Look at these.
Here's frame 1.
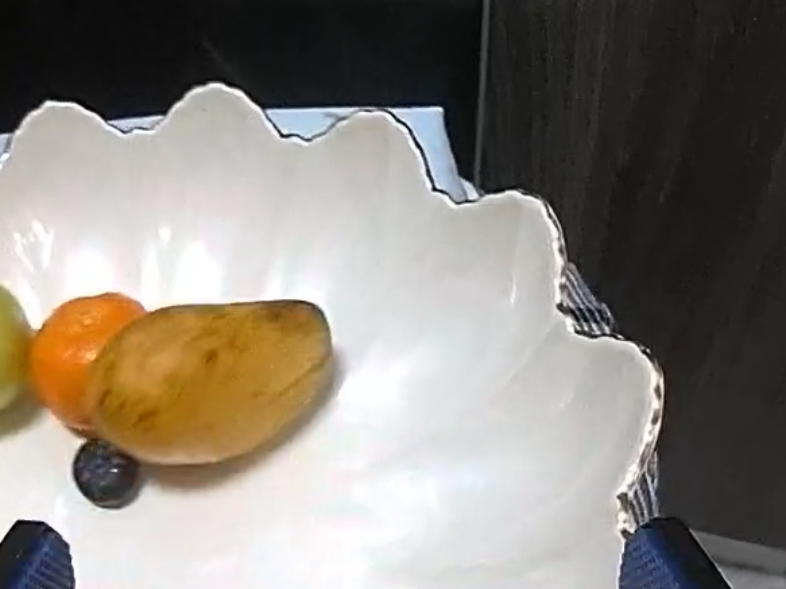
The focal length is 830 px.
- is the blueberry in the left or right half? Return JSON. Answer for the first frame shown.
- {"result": "left"}
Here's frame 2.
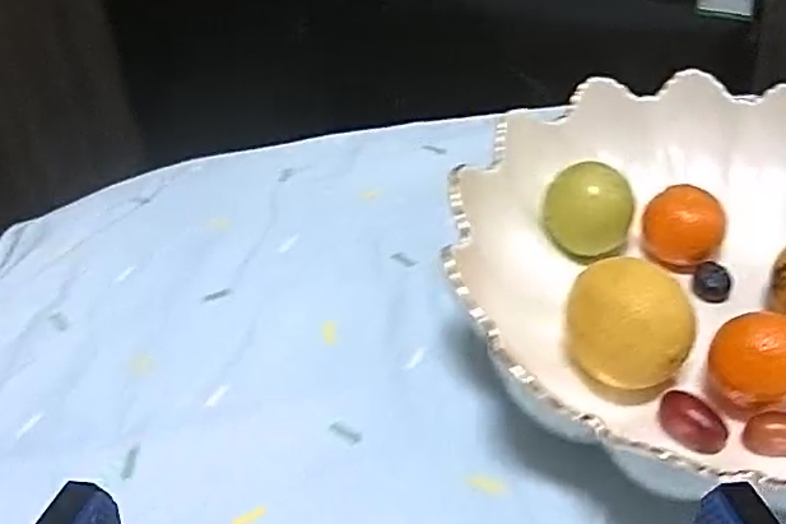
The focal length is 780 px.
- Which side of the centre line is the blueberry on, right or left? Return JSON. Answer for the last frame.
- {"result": "right"}
